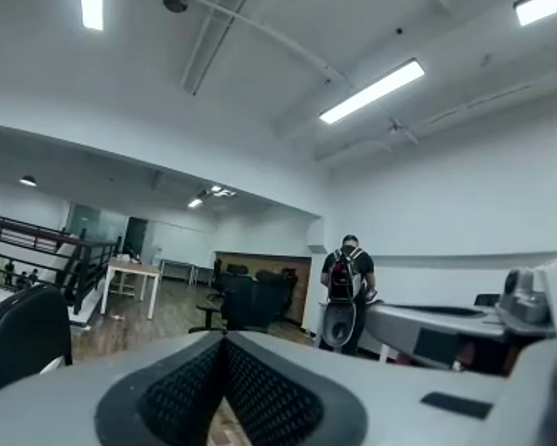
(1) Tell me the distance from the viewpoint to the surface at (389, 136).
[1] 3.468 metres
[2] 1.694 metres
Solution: 1
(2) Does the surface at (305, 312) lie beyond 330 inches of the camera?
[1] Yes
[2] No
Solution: 2
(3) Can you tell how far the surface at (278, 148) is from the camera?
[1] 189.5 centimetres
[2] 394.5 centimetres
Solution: 2
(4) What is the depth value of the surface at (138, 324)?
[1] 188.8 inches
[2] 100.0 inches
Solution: 2
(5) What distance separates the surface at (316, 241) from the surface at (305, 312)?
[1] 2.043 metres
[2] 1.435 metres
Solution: 2
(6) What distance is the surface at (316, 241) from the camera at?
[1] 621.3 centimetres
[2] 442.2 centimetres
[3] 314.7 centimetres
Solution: 2
